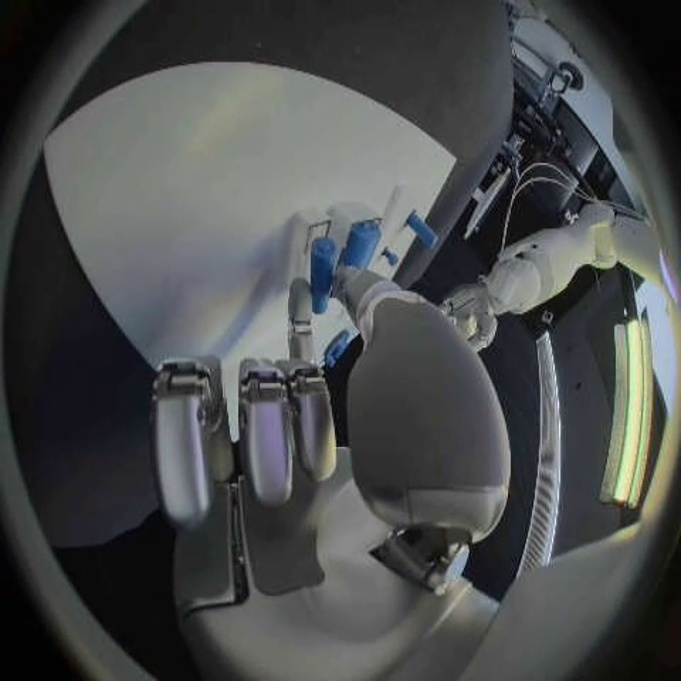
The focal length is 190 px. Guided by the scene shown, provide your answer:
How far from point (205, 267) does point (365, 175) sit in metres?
0.12

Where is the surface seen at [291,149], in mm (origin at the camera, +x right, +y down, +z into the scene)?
(-22, -77, 77)

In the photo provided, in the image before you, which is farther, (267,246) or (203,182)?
(267,246)

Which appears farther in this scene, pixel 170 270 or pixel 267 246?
pixel 267 246

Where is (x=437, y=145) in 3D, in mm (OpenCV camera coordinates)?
(114, -174, 153)

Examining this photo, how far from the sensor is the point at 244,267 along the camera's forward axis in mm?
106

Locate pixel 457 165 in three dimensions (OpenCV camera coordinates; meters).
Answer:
(0.201, -0.230, 0.226)

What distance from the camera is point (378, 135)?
0.337 feet

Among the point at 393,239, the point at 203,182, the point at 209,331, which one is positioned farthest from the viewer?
the point at 393,239

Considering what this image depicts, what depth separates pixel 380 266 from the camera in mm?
257

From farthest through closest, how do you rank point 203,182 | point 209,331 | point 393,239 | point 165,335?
point 393,239, point 209,331, point 165,335, point 203,182

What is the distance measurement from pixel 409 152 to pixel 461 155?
18.8 centimetres

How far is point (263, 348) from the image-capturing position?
18.0cm

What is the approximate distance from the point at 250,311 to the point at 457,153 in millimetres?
328

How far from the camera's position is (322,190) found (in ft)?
0.36

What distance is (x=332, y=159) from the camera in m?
0.10

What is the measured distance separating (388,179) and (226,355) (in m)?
0.19

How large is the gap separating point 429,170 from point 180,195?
0.24 m

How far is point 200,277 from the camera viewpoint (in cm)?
8.6

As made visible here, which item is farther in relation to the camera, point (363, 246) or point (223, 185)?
point (363, 246)

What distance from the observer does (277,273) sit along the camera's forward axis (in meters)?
0.13

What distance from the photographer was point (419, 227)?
0.663ft

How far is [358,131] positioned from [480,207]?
5.055 feet
